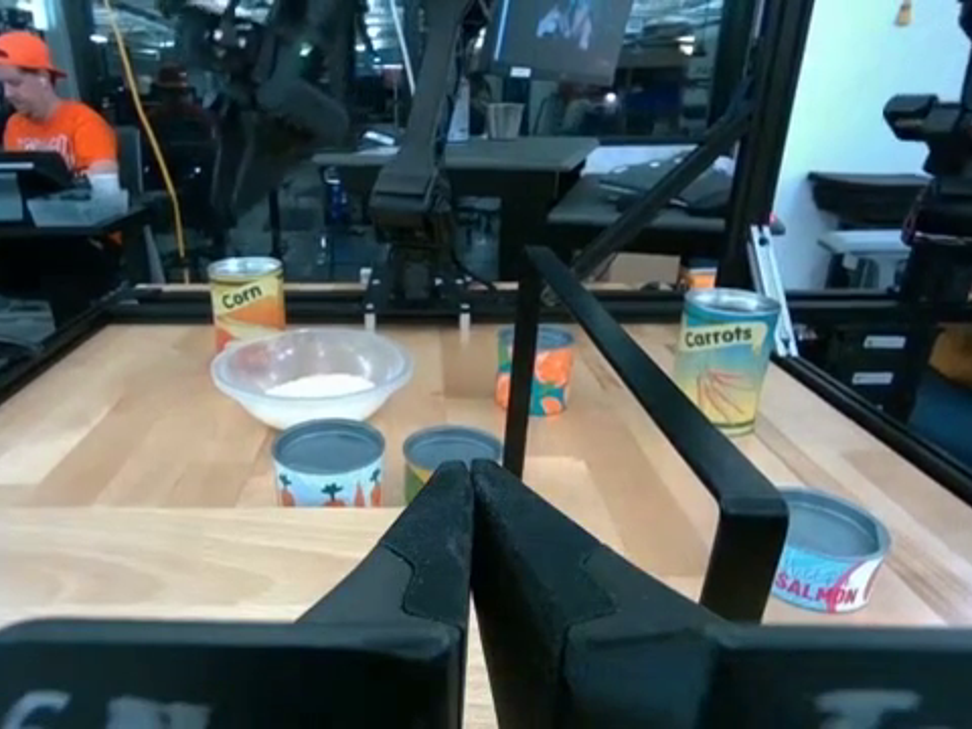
What left-right shift would put the TCP in line with the blue-and-yellow can? I need it in inches.
8.8 inches to the right

How far must the jaws travel forward to reach the level of the blue-and-yellow can? I need it in inches.
around 13.9 inches

